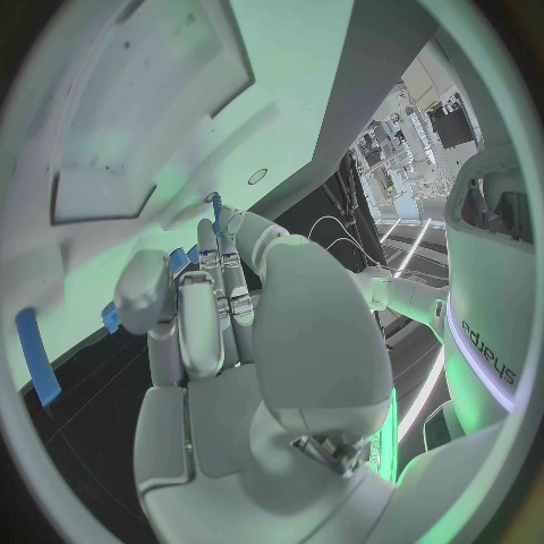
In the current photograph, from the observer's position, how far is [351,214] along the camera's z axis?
60.3 centimetres

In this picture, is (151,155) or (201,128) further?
(201,128)

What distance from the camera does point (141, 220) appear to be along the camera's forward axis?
8.0 cm

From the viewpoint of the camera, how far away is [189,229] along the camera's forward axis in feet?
0.476

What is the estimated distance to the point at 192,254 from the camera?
0.195 metres

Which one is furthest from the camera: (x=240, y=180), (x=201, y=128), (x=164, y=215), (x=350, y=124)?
(x=350, y=124)

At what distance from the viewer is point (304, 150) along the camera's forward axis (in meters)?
0.162

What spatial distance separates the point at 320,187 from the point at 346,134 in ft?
1.449

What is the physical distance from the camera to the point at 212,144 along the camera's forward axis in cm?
7.3

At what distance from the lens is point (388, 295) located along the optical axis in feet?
1.195

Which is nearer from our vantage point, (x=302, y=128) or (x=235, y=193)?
(x=302, y=128)

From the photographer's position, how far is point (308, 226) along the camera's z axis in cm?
63.1

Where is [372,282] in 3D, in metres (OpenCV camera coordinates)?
(0.319, 0.028, 0.396)

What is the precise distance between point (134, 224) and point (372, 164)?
141.03 inches

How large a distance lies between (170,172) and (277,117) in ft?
0.242

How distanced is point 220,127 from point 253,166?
59mm

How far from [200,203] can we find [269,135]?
0.071 m

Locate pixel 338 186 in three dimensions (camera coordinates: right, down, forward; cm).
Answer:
(33.0, -31.4, 61.7)

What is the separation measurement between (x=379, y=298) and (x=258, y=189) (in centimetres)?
42.6

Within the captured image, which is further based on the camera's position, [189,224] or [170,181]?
[189,224]

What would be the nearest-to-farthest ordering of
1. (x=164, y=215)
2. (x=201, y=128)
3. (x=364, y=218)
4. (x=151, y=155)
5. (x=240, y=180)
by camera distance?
(x=151, y=155)
(x=201, y=128)
(x=164, y=215)
(x=240, y=180)
(x=364, y=218)

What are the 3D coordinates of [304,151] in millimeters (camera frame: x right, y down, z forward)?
(47, -119, 164)

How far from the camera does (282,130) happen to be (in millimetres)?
101
